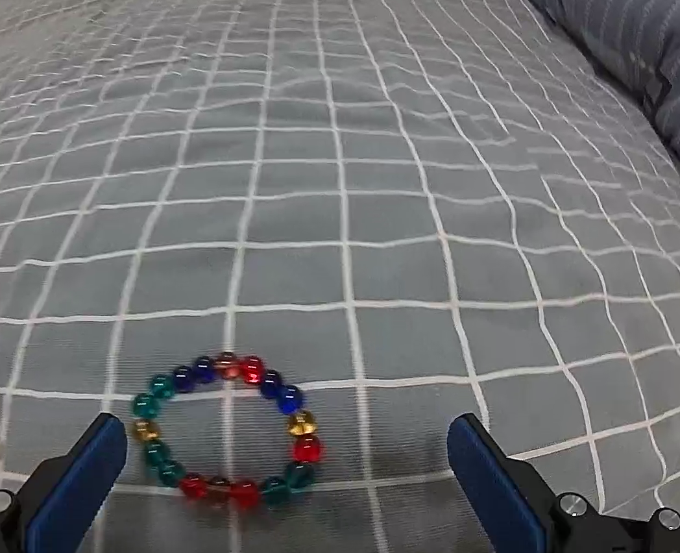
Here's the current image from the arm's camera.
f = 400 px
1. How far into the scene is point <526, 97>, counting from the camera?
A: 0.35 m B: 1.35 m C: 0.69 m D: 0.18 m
A: 0.35 m
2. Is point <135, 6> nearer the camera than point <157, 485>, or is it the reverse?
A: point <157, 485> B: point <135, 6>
A: point <157, 485>
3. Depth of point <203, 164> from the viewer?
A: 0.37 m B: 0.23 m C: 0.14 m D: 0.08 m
B: 0.23 m
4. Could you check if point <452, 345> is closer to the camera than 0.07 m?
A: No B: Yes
A: No
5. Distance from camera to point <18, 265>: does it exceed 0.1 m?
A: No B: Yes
B: Yes
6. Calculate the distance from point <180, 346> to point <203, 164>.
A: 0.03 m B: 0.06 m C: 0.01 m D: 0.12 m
D: 0.12 m
